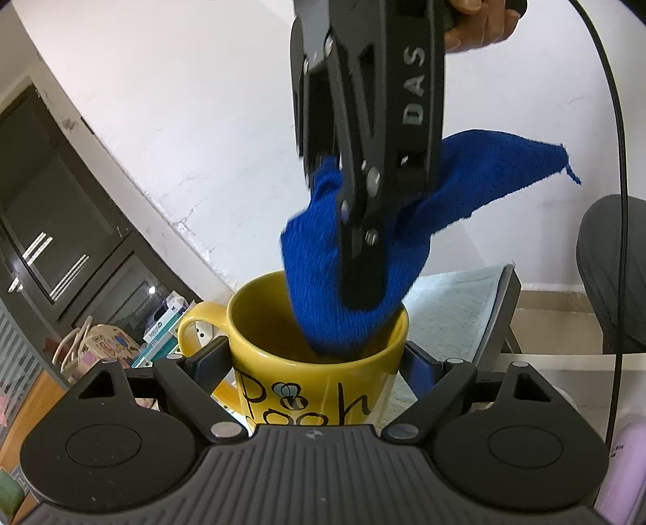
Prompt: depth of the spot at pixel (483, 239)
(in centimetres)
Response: Estimated at 82.5 cm.

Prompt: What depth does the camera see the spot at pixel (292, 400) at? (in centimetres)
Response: Depth: 10.7 cm.

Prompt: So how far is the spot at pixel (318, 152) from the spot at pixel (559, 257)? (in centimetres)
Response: approx 82.4 cm

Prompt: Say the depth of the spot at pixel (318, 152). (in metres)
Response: The depth is 0.151 m.

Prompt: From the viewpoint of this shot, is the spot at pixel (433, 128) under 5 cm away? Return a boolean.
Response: False

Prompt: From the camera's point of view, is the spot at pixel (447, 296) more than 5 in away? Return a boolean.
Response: True

